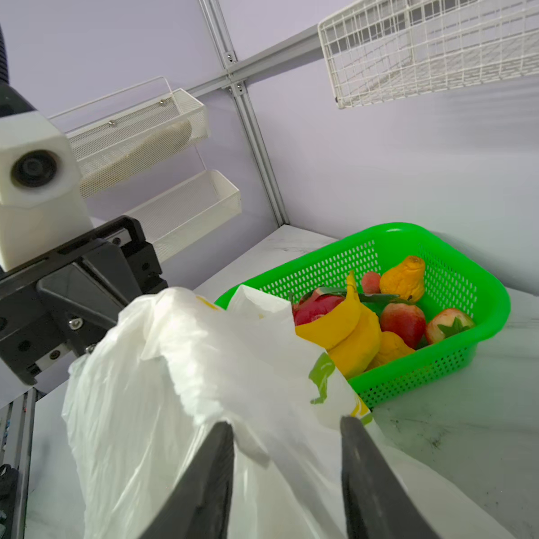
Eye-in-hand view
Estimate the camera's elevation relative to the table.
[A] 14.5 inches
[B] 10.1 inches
[A]
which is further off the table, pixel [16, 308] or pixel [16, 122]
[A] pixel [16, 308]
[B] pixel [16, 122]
[B]
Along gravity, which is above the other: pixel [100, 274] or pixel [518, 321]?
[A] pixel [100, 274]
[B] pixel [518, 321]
[A]
